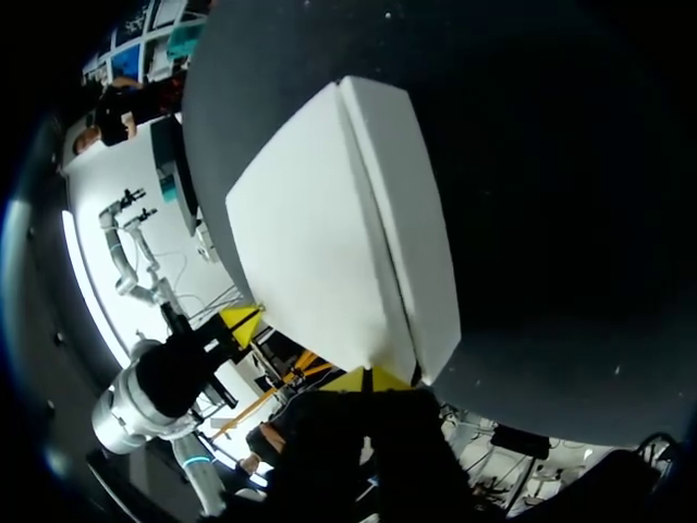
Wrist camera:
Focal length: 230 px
Along the viewing direction, how far away is the surface at (420,374)?
A) 0.024 m B) 0.051 m C) 0.012 m D) 0.108 m
D
How much further from the lens than the surface at (425,373) is the surface at (223,351)?
A) 0.230 m B) 0.144 m C) 0.090 m
C
Camera distance of the surface at (398,365)?
A) 0.209 m B) 0.447 m C) 0.098 m
C
Which lies at the greater depth: the surface at (411,149) or the surface at (223,158)?
A) the surface at (223,158) B) the surface at (411,149)
A
In the actual world, the surface at (420,374) is how far from the surface at (418,236)?
A) 0.037 m B) 0.128 m C) 0.237 m D) 0.069 m
D
